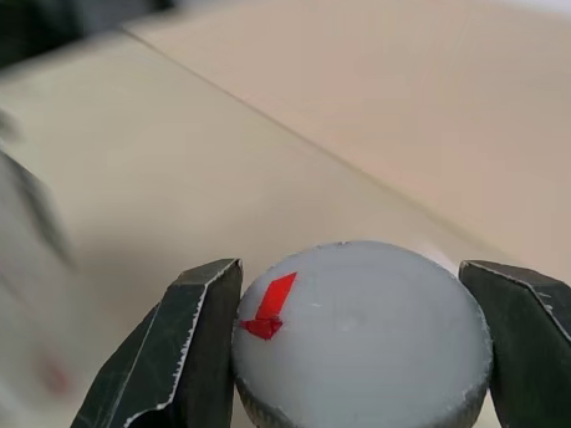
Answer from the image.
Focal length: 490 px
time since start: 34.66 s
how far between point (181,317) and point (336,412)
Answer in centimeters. 2.7 cm
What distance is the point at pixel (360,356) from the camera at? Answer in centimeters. 7.9 cm
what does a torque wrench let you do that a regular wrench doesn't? it lets you tighten a bolt to a specific, measured torque.
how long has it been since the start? 34.66 s
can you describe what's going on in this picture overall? a rounded grey object with a bit of red on it sits between two dark, worn gripper fingers at the bottom of the view. behind it is a blurry beige surface with a thin diagonal line running across it. there's also a blurry pale shape on the left and something dark in the top left corner.
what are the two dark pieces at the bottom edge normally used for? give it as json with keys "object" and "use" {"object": "gripper fingers", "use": "grasping and holding things"}
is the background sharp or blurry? blurry
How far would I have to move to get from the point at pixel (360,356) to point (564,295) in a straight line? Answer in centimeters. 3.3 cm
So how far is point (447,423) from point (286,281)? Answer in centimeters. 3.9 cm
